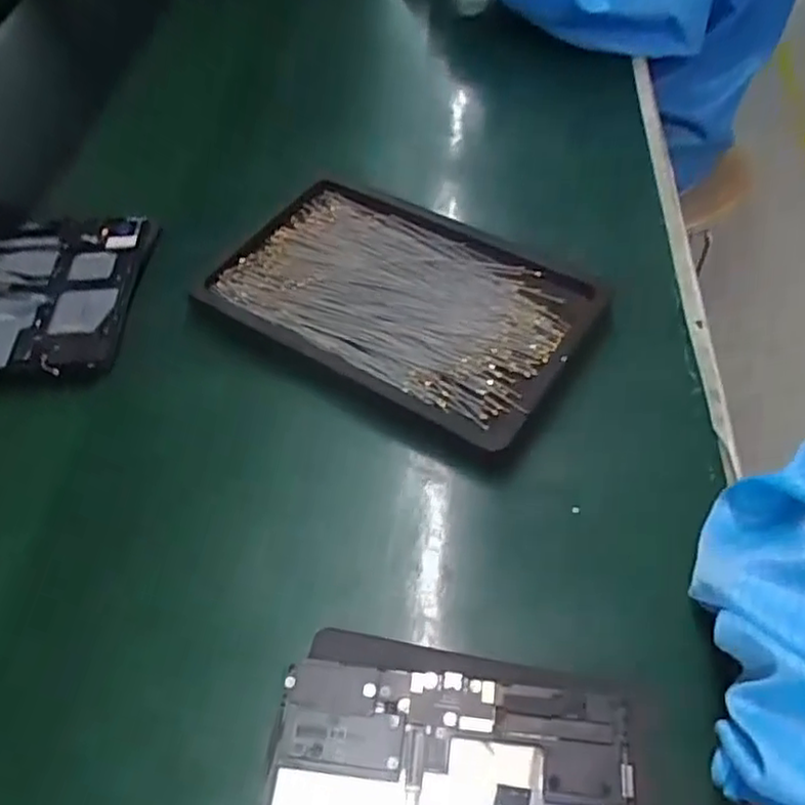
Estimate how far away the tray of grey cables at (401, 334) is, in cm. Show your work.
Edges: (266, 223), (559, 376)
True size: about 22.1 cm
Apparent size = sqrt((559 - 266)^2 + (376 - 223)^2) = 331 px
Focal length: about 720 px
Depth = focal length * true size / apparent size = 720 * 22.1 / 331 = 48.1 cm
